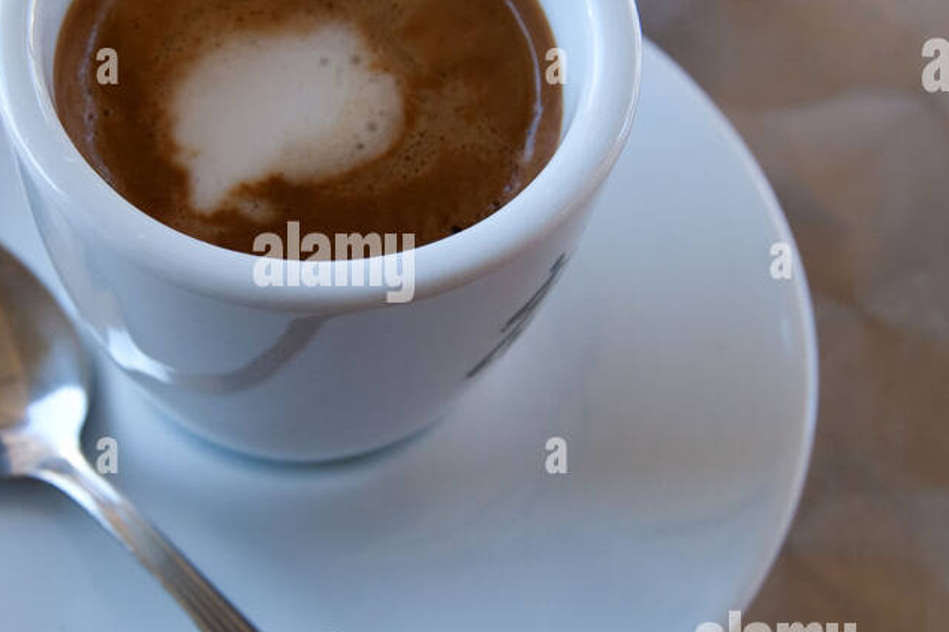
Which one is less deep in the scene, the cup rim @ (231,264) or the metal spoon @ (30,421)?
the cup rim
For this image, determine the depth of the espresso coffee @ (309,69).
220 millimeters
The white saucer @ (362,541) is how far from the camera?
217 millimeters
